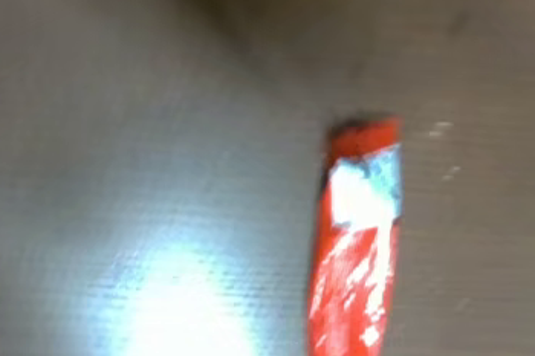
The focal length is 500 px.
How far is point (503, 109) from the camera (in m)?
0.180
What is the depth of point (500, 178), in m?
0.190
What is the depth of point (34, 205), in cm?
16.5
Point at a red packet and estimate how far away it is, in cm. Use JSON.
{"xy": [359, 214], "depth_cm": 18.6}
